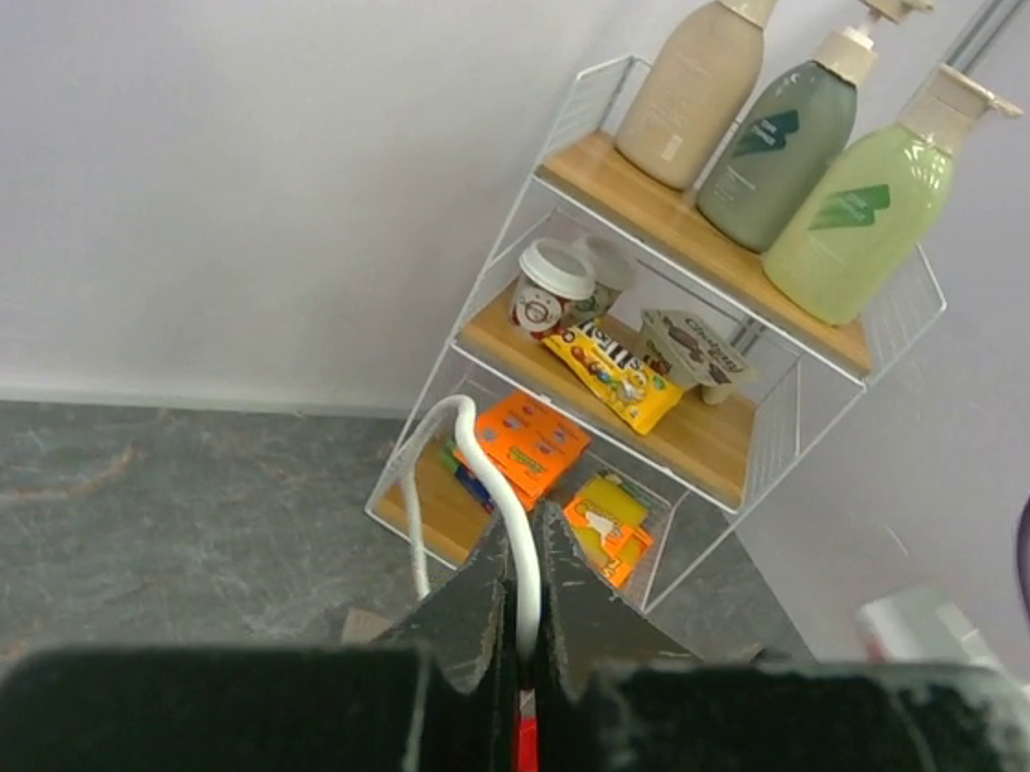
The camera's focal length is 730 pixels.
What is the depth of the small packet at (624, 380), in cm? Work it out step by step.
True size ≈ 11.5 cm
Endpoints: (567, 330), (664, 415)
Size in the image = √((664 - 567)² + (415 - 330)²) = 129 px
Distance = focal length × true size / size in the image = 730 × 11.5 / 129 = 65.1 cm
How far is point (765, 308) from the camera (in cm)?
53.3
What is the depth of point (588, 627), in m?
0.083
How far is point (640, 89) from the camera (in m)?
0.623
